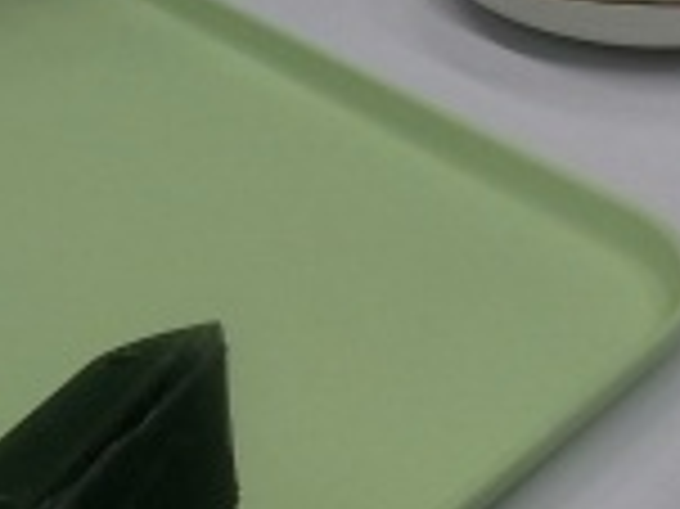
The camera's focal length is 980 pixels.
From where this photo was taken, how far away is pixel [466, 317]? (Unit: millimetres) 240 millimetres
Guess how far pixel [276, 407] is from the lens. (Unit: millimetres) 224 millimetres
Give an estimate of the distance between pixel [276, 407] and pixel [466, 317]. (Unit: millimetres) 51 millimetres
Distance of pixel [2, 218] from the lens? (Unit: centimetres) 29.2 centimetres
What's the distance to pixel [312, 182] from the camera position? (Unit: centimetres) 29.1 centimetres
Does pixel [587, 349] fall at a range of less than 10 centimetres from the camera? nope
